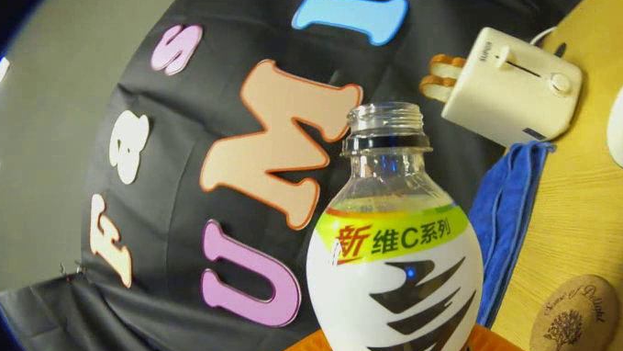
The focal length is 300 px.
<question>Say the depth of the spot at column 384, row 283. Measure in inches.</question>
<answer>2.7in from the camera.</answer>
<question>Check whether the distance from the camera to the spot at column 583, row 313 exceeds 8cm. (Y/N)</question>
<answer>Y</answer>
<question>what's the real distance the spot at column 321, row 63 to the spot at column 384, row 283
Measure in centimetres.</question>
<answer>Approximately 74.7cm.</answer>
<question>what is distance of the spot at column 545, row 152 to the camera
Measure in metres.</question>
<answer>It's 0.335m away.</answer>
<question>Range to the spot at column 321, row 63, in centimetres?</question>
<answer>It's about 72.4cm away.</answer>
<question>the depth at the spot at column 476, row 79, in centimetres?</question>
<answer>The depth is 33.3cm.</answer>
